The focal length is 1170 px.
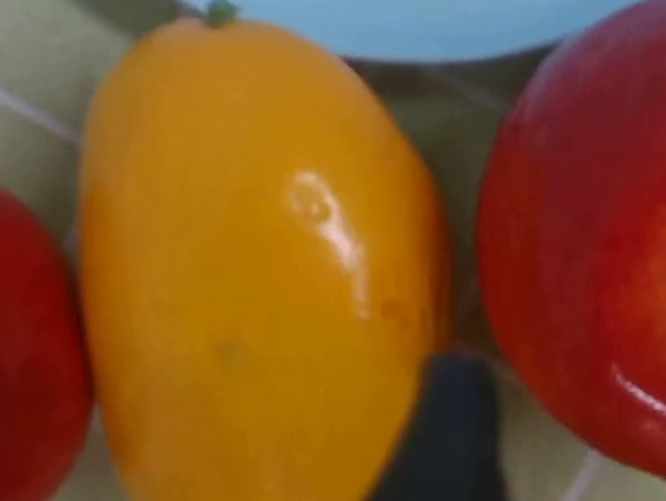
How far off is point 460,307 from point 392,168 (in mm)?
50

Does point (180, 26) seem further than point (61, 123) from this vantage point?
No

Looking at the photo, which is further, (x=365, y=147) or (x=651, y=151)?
(x=365, y=147)

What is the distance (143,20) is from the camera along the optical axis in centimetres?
24.4

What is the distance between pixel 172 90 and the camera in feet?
0.65

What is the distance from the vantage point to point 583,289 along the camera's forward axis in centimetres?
18.0

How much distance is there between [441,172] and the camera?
239mm

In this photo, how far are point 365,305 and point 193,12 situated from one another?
0.268 ft

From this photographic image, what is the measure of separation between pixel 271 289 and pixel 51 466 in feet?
0.17

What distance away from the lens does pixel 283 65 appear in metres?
0.20

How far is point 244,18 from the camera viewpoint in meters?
0.23

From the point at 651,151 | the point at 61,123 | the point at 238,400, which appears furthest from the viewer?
the point at 61,123

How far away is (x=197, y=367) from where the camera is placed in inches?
7.75

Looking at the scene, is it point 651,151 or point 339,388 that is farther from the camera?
point 339,388

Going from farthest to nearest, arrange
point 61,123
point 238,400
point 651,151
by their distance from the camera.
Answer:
point 61,123, point 238,400, point 651,151

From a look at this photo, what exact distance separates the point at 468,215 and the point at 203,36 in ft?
0.23

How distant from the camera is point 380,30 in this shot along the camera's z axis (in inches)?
9.03

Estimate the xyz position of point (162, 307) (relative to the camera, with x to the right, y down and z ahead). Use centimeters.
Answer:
(-2.8, 0.9, 19.7)

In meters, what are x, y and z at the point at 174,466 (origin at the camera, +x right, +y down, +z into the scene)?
(-0.027, 0.037, 0.203)

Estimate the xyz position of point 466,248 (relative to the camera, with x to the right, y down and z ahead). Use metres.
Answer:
(0.027, 0.000, 0.240)

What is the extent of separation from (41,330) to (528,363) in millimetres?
83

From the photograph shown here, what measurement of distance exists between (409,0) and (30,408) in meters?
0.10

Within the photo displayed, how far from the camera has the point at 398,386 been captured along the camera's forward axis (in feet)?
0.66
